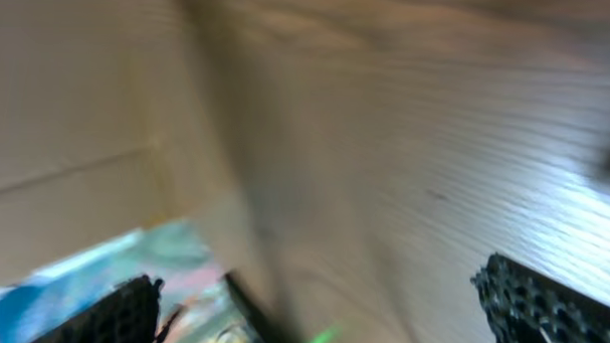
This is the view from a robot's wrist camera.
the spot at pixel (397, 147) depth estimate (cm) ... 16.1
distance from camera to the spot at pixel (567, 186) (cm) ... 10.6
the spot at pixel (444, 207) depth (from camera) (cm) ... 15.0
